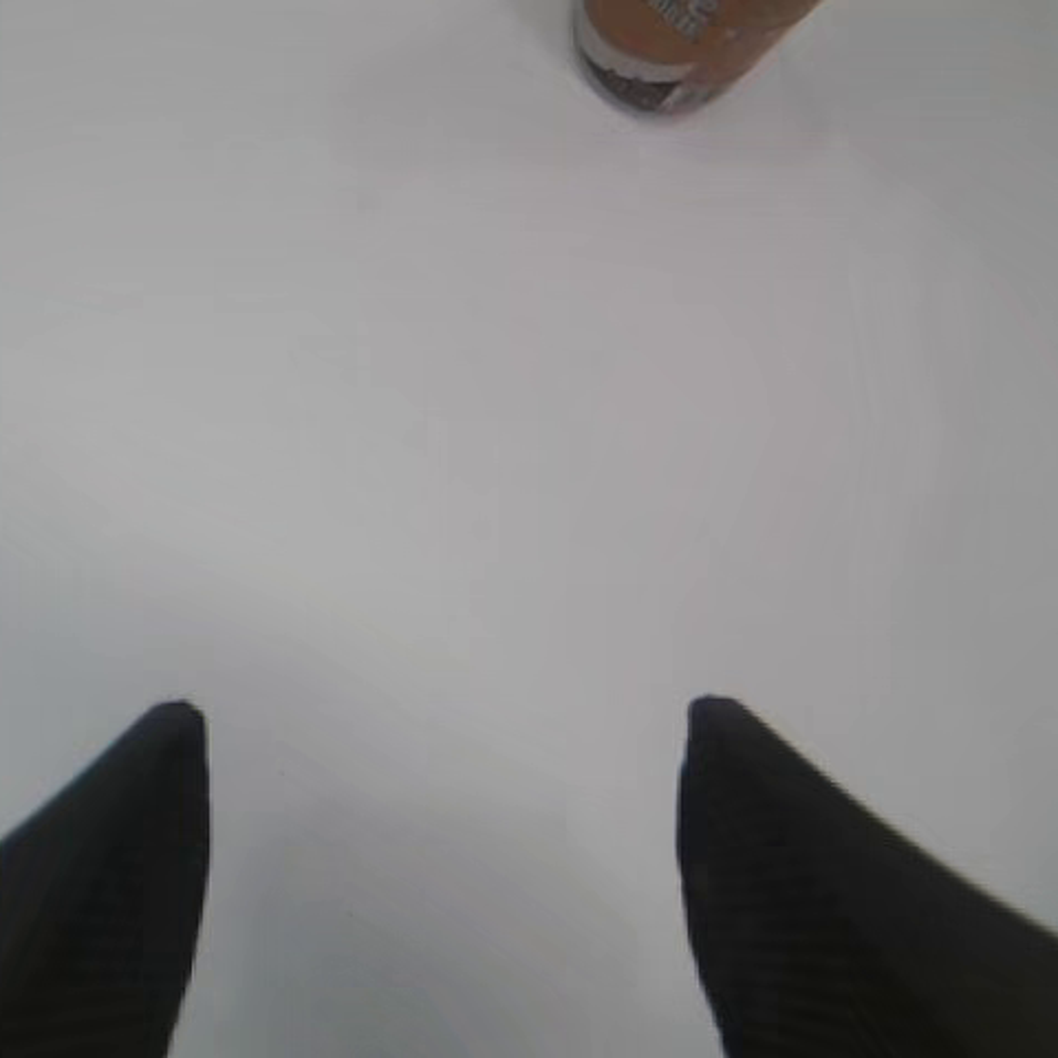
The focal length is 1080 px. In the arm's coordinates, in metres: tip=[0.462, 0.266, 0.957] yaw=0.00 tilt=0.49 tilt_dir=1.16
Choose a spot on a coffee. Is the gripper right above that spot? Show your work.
Coffee: pixel (679, 54)
Spot straight below the gripper: (294, 659)
Error right in the picture ≈ 0.097 m
Error up in the picture ≈ 0.165 m
Picture right, in the arm's axes = (cos(yaw), sin(yaw)) = (cos(0.00), sin(0.00)) = (1.000, 0.000)
Picture up, in the arm's axes = (-sin(yaw), cos(yaw)) = (0.000, 1.000)
Move = error right × picture right + error up × picture up = 0.097 × (1.000, 0.000) + 0.165 × (0.000, 1.000) = (0.097, 0.165) m
New position = tip + move = (0.462, 0.266) + (0.097, 0.165) = (0.559, 0.431) m
Length of the move = √(0.097² + 0.165²) = 0.191 m
Lined up (within 0.02 m)? 0.191 ≥ 0.02, so no
